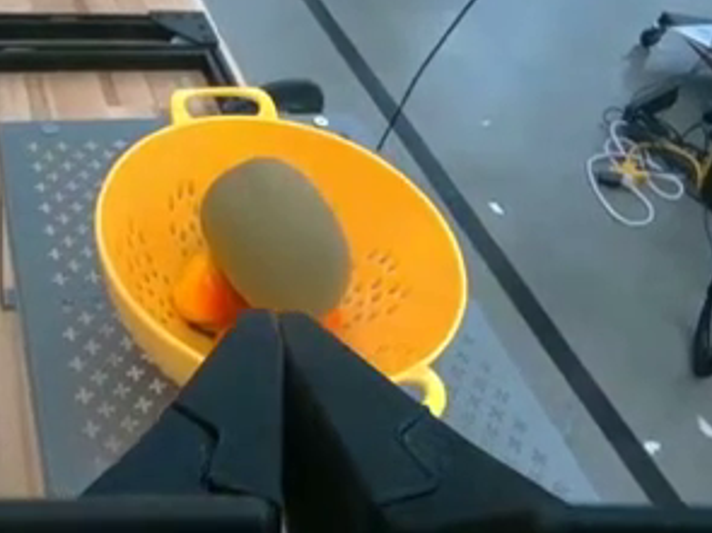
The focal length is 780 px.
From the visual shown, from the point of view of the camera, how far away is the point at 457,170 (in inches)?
91.26

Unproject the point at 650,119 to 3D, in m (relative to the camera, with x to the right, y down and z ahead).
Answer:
(0.948, -0.490, 2.752)

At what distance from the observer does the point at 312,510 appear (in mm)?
82

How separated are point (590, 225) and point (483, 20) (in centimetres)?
111.9

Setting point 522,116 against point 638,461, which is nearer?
point 638,461

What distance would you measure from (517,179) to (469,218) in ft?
0.927

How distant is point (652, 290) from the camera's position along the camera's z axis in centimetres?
219.4

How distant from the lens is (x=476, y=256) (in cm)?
207.6

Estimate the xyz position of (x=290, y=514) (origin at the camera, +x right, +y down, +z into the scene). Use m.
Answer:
(-0.008, 0.028, 0.091)

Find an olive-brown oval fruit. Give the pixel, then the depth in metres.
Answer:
[278,239], 0.311 metres

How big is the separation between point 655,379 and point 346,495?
2022mm

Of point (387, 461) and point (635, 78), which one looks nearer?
point (387, 461)

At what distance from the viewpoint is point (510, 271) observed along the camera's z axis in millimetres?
2078

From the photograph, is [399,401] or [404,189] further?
[404,189]

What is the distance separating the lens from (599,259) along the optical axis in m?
2.219

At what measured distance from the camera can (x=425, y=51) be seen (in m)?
2.779

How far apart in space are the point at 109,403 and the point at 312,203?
11.9 cm

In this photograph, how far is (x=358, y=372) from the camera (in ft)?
0.288
